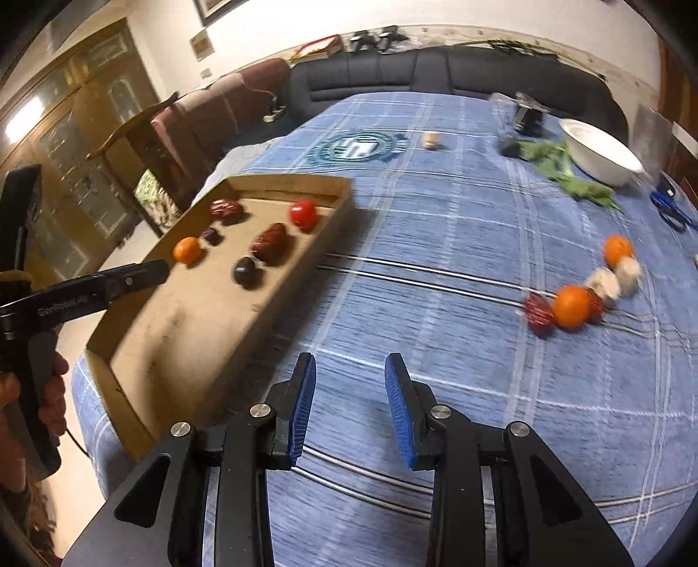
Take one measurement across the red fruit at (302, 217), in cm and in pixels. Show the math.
Real size: about 2.7 cm
Edge pixels: (295, 226), (313, 203)
Apparent size = sqrt((313 - 295)^2 + (226 - 203)^2) = 29 px
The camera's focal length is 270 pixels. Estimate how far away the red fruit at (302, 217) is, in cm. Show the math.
Depth = focal length * real size / apparent size = 270 * 2.7 / 29 = 25.1 cm
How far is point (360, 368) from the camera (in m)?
0.170
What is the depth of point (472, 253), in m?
0.204
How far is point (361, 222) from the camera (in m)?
0.253
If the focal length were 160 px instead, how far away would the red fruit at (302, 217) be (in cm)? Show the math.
Depth = focal length * real size / apparent size = 160 * 2.7 / 29 = 14.9 cm
